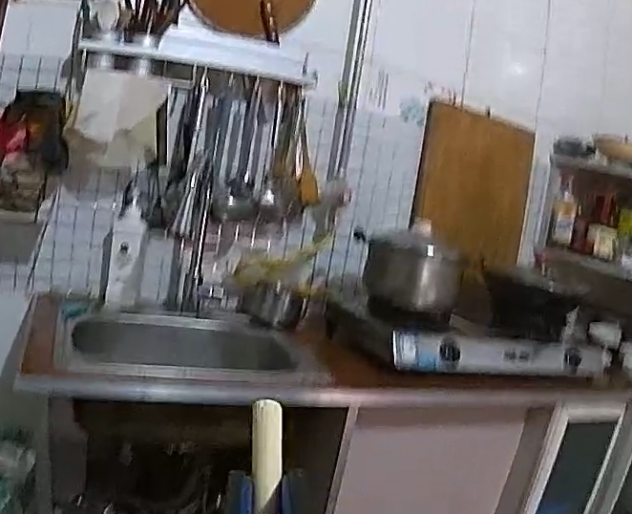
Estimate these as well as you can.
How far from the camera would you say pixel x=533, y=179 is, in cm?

Around 191.1 cm.

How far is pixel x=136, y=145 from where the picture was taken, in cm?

Estimated at 128.7 cm.

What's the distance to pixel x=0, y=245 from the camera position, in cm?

131.2 cm from the camera.

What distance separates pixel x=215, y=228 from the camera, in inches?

Approximately 57.9 in.

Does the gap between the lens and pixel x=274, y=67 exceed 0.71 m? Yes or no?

Yes

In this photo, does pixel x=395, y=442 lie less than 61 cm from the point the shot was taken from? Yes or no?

No

